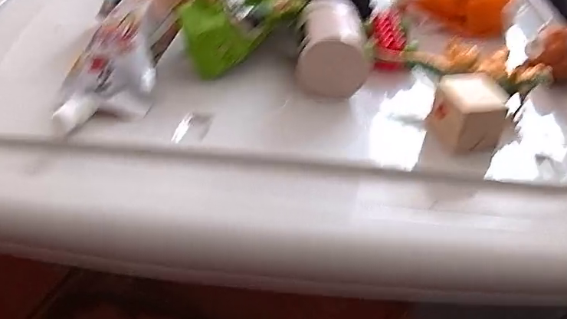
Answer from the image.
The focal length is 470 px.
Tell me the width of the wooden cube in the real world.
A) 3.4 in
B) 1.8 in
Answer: B
